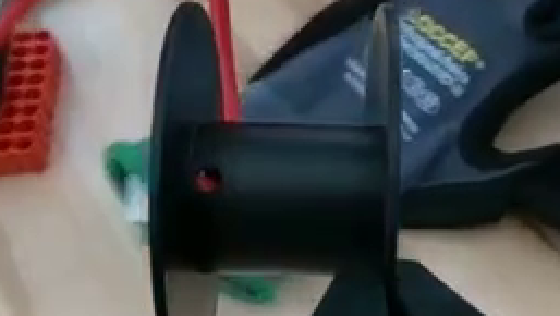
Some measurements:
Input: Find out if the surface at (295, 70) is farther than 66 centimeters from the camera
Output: No
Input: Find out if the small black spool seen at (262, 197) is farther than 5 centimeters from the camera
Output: Yes
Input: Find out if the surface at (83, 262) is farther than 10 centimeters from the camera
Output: Yes
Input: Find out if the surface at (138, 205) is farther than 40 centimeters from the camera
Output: No
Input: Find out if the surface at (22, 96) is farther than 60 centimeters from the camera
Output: No
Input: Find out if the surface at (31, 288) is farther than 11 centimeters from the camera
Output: Yes
